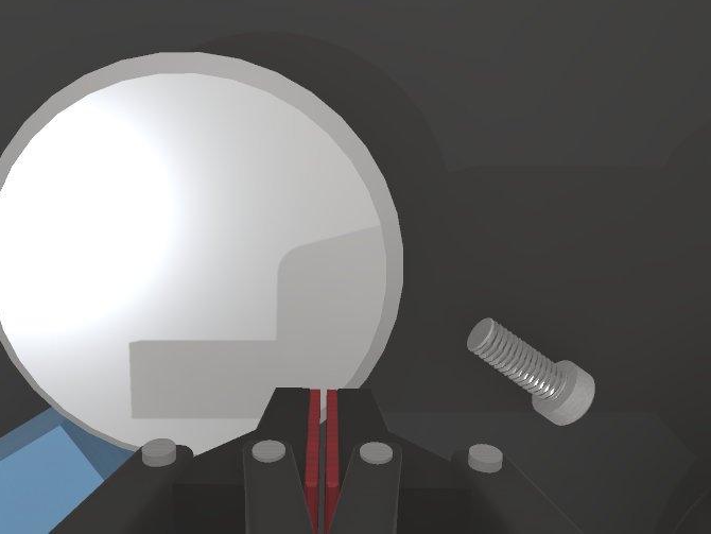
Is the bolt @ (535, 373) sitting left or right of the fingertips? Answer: right
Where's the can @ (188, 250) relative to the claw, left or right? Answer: left
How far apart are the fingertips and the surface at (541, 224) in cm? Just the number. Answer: 8.3
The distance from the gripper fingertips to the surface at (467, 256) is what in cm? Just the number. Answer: 6.8
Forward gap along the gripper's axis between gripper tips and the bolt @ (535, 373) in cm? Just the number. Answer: 4.1
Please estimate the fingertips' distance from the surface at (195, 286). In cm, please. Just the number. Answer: 3.9
